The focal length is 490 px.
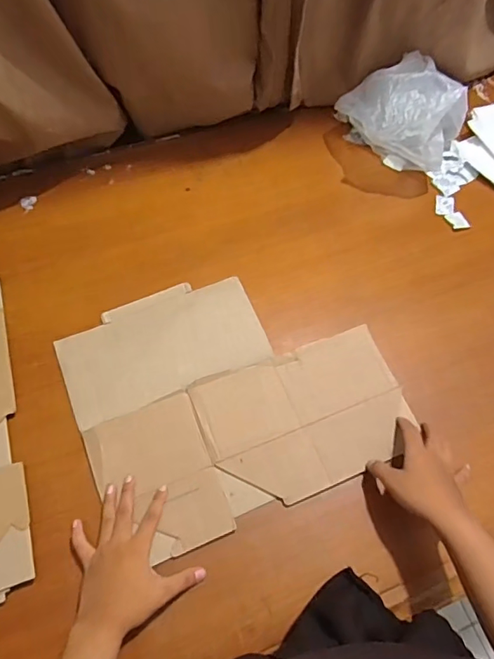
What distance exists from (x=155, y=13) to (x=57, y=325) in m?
0.42

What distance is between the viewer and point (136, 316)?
663 mm

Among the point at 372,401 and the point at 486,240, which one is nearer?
the point at 372,401

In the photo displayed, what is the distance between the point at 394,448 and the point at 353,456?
0.05m

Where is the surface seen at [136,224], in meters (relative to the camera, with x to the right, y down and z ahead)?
(-0.169, -0.161, 0.748)

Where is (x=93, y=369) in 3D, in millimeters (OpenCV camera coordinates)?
(-198, 52, 631)

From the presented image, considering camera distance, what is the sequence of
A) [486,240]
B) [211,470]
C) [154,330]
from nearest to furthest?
[211,470]
[154,330]
[486,240]

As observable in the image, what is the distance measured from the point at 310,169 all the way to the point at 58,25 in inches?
16.05

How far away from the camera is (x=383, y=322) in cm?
69.5

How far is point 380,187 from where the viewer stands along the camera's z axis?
30.83 inches

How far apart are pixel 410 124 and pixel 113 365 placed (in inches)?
21.40

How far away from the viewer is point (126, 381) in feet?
2.06

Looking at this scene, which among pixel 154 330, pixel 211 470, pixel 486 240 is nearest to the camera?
pixel 211 470

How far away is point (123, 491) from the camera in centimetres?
56.3

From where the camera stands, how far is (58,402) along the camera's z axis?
0.61m

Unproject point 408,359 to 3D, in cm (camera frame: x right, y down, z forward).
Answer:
(22.3, 4.2, 67.3)

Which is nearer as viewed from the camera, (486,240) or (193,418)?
(193,418)

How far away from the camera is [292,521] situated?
1.850 feet

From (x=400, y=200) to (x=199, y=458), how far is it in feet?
1.65

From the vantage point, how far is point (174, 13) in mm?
580

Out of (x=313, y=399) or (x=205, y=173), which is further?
(x=205, y=173)

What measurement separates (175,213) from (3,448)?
0.40 metres

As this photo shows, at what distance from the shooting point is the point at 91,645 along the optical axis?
0.43 metres
